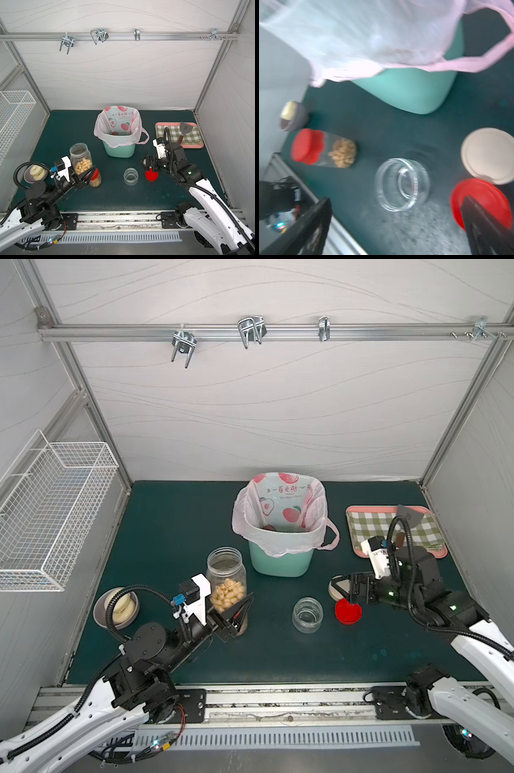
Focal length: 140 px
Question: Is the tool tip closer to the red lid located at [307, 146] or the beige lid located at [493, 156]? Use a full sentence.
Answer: Of the red lid located at [307, 146] and the beige lid located at [493, 156], the one closer to the gripper's fingertips is the beige lid.

